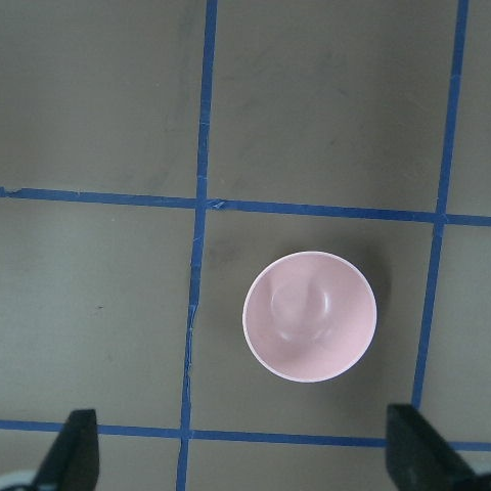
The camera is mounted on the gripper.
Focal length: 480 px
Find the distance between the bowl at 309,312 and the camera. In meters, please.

Somewhere near 0.475 m.

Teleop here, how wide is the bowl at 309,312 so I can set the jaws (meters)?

Maybe 0.118 m.

